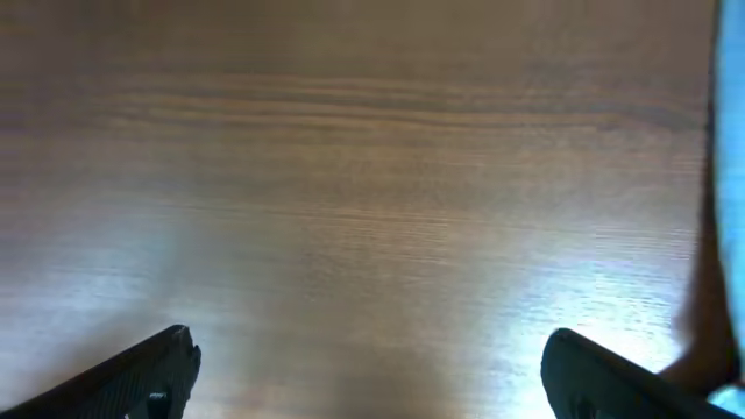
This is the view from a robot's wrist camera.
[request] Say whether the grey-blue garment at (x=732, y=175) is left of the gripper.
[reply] no
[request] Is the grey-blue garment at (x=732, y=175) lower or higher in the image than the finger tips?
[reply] higher
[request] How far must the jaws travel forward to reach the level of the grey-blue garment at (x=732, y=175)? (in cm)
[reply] 16 cm
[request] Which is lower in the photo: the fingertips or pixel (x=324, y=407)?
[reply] pixel (x=324, y=407)
